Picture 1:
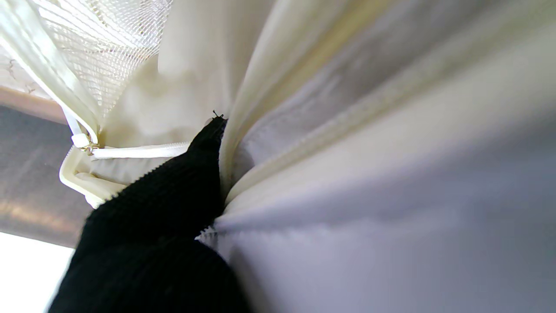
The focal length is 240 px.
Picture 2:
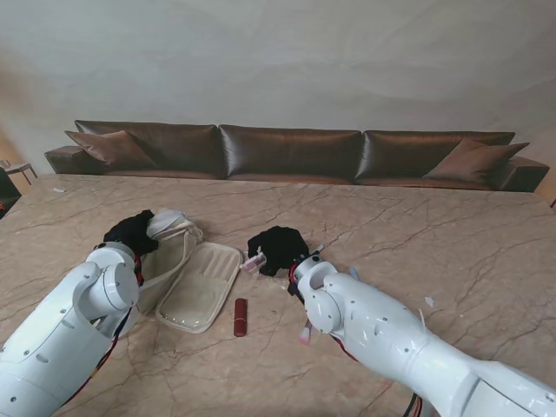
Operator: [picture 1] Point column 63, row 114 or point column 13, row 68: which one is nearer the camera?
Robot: Point column 13, row 68.
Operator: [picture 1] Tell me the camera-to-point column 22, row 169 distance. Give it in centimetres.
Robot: 35.9 cm.
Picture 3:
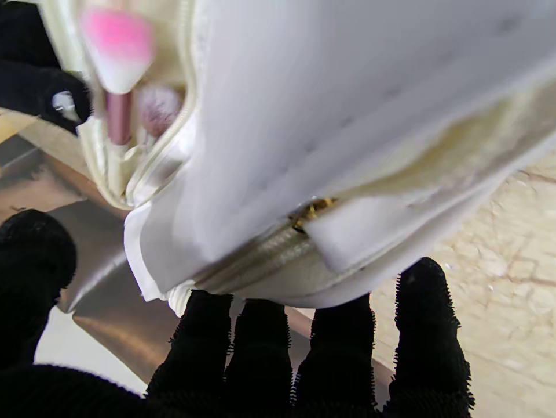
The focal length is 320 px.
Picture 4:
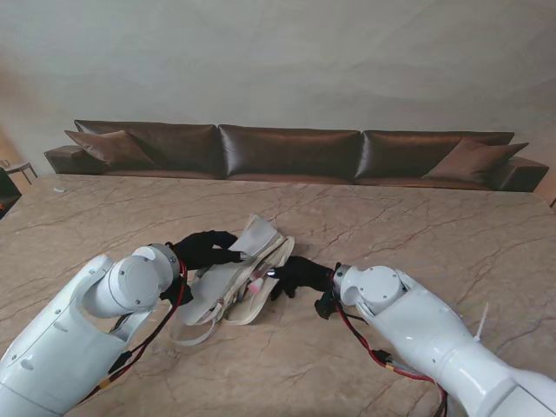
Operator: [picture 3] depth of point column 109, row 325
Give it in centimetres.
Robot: 46.2 cm.
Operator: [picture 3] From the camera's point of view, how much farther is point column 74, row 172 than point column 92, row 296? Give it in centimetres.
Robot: 20.7 cm.
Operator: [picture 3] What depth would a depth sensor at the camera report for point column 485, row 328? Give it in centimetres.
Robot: 27.8 cm.
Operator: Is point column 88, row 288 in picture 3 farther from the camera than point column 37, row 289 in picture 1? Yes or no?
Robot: Yes.
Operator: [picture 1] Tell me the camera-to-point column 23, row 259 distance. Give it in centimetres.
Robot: 32.1 cm.
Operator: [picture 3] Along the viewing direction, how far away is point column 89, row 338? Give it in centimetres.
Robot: 44.4 cm.
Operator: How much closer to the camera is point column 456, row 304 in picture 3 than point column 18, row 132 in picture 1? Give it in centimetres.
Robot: 10.0 cm.
